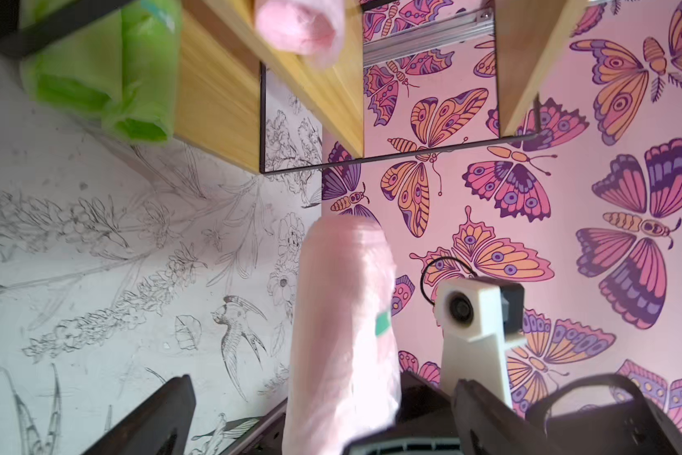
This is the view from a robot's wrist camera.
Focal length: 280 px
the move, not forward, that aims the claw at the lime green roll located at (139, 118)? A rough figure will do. 15 cm to the left, then 7 cm up
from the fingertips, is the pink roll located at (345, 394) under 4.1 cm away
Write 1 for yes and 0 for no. 1
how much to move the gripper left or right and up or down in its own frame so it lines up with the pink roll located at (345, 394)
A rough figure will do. 1 cm to the right, then 2 cm down
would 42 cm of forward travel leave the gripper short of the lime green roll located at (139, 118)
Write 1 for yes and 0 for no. 0
